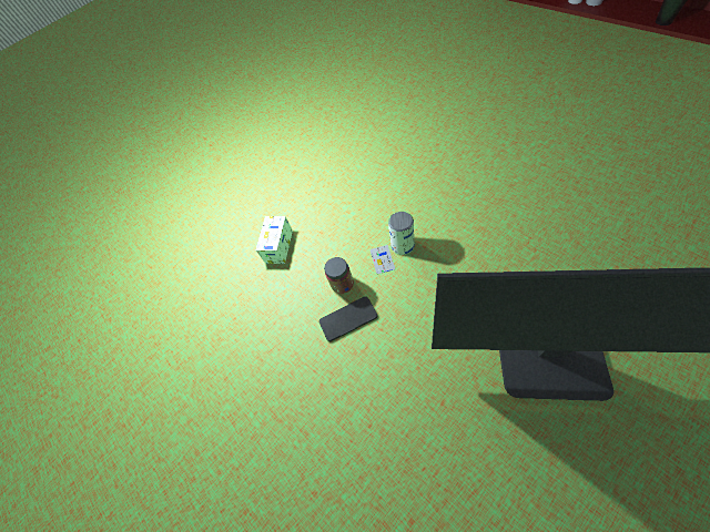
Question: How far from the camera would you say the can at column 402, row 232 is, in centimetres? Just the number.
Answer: 92.1

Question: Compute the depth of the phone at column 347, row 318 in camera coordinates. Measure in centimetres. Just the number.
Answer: 94.0

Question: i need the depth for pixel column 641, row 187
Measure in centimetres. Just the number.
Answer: 100.7

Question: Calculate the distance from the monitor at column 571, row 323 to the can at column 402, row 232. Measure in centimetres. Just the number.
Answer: 43.9

